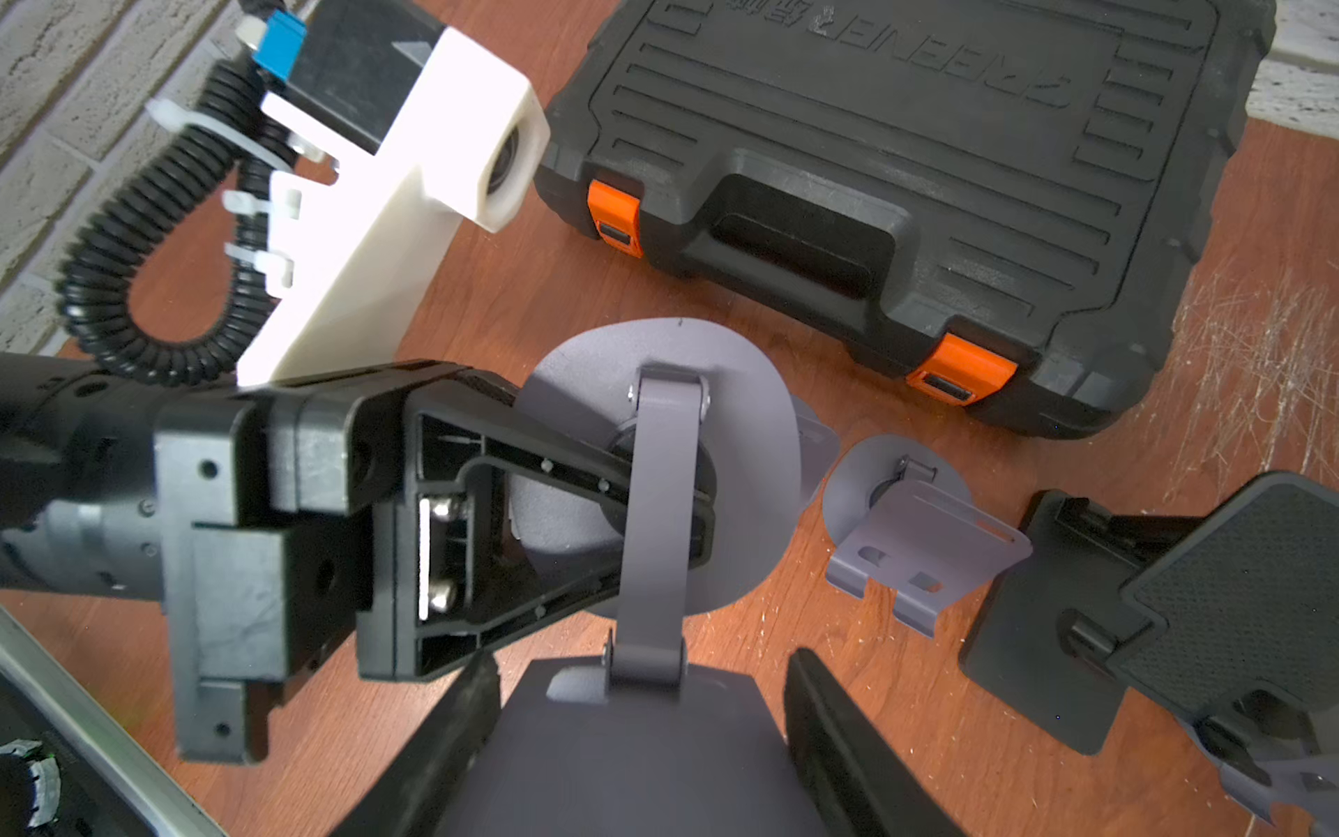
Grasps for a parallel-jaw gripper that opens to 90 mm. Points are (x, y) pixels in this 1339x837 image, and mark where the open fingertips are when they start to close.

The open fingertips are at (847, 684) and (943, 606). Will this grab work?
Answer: No

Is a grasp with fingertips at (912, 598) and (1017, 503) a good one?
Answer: Yes

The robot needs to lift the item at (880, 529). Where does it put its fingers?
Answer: [[868, 466], [1016, 572]]

